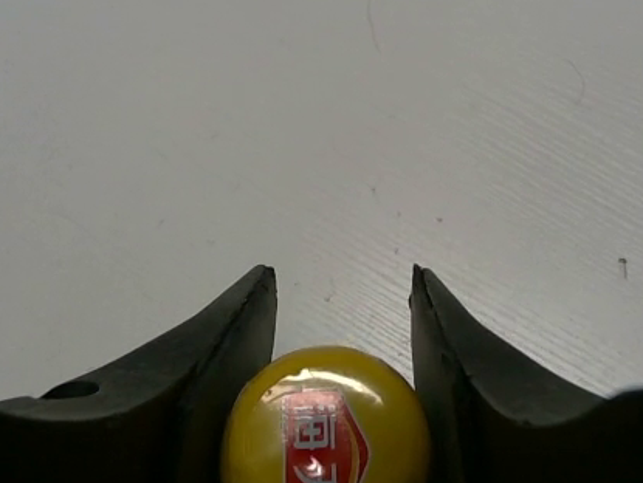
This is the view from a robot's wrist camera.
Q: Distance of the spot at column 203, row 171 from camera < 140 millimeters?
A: No.
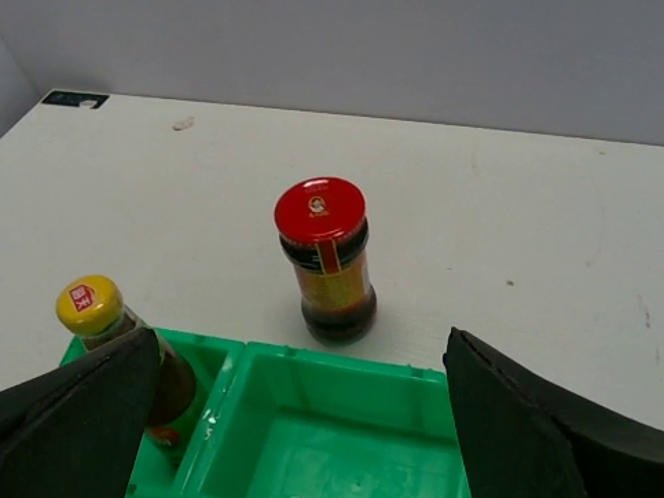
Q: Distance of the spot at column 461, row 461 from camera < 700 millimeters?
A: Yes.
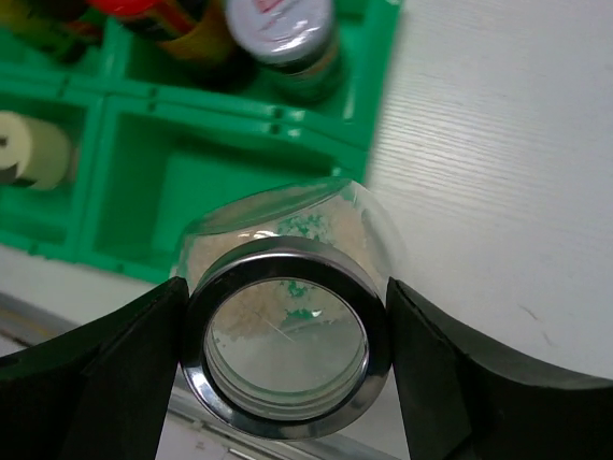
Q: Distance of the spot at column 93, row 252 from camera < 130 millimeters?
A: No.
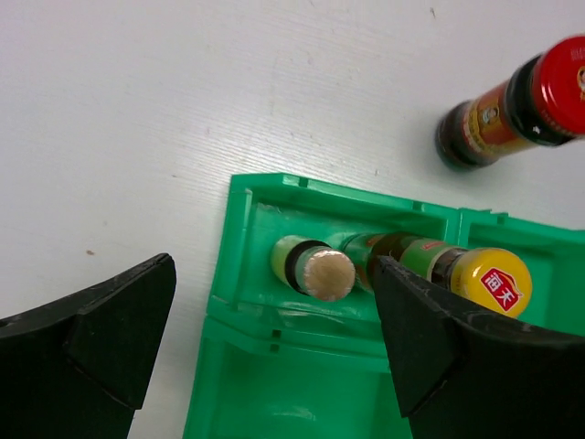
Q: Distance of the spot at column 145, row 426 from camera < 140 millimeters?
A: No.
